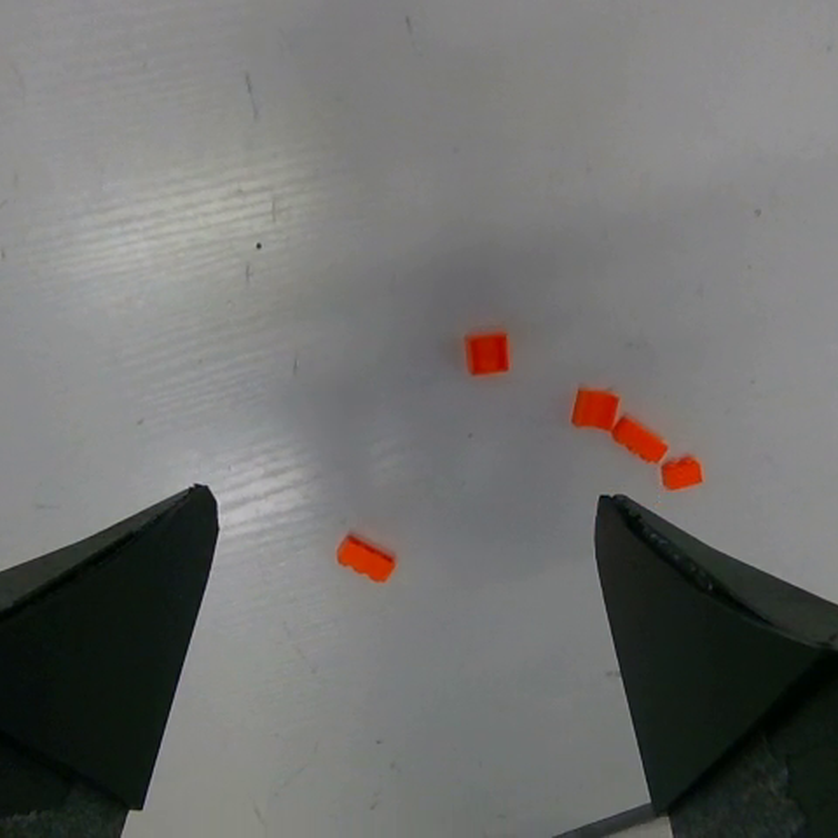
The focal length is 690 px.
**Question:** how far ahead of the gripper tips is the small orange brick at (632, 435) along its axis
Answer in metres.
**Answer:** 0.108 m from the fingertips.

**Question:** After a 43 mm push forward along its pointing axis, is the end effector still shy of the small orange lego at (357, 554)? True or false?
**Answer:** true

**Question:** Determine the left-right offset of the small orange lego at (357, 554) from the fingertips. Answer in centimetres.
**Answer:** It comes to 2.7 cm to the left.

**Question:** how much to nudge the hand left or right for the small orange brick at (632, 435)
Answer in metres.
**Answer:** 0.094 m to the right, roughly.

